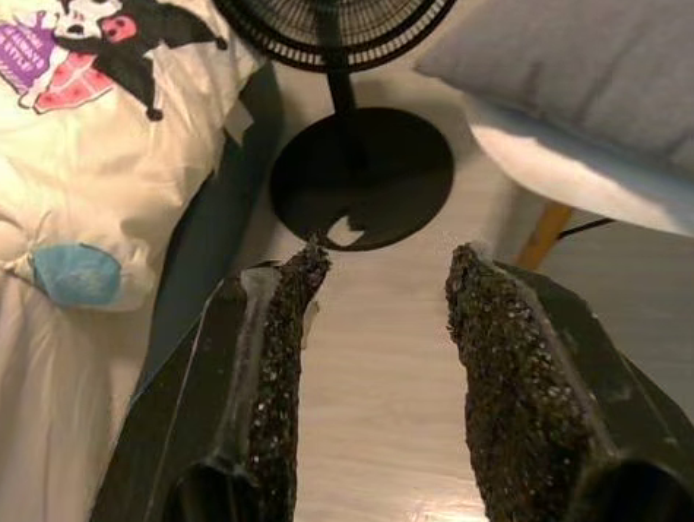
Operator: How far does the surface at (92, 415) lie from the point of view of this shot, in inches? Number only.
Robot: 24.1
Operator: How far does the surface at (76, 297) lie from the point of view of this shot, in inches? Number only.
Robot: 21.3
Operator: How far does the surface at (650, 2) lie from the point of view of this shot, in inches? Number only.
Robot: 17.0
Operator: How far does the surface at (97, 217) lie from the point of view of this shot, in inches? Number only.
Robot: 20.6
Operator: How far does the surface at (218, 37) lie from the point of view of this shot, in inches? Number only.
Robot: 27.6
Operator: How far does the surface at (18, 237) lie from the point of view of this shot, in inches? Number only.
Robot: 19.9
